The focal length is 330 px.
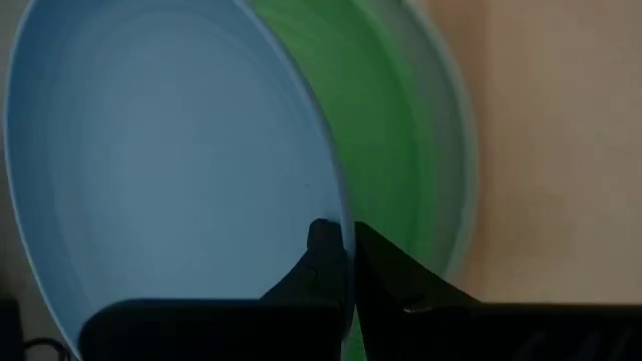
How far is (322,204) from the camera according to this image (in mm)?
115

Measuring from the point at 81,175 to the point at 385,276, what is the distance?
16.7cm

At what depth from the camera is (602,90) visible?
5.19 inches

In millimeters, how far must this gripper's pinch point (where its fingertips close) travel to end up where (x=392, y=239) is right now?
59

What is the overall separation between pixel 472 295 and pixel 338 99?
0.116 m

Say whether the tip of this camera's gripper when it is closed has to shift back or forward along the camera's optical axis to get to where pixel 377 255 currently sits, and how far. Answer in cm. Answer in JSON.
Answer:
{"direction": "back", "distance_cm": 3.1}

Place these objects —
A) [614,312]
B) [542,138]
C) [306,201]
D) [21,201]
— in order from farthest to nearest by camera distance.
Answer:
[21,201]
[542,138]
[306,201]
[614,312]

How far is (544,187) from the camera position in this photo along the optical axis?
14.0 cm

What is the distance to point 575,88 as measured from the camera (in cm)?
13.5

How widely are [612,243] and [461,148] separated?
70mm

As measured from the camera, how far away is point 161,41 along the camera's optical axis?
0.439 feet

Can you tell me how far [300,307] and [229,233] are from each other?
0.354 feet

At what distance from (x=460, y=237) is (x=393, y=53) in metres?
0.094

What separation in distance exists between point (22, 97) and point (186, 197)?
95 millimetres

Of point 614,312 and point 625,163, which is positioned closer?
point 614,312

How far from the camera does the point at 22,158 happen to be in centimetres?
16.1

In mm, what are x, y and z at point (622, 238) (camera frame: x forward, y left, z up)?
(131, -122, -22)

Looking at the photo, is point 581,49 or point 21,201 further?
point 21,201

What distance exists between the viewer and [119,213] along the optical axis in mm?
159

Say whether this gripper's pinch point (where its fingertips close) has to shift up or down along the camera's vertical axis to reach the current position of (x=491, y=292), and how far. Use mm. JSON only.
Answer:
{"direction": "down", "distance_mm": 31}

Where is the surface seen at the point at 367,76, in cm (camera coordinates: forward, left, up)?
(16.4, -2.2, 5.4)

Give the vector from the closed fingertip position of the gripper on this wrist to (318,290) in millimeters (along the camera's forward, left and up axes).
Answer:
(-48, 11, -1)

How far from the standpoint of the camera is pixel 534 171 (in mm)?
141

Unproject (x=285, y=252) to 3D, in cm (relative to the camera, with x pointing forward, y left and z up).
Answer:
(12.5, 1.5, -2.6)

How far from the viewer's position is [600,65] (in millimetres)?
132

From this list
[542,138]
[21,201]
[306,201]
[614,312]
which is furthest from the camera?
[21,201]
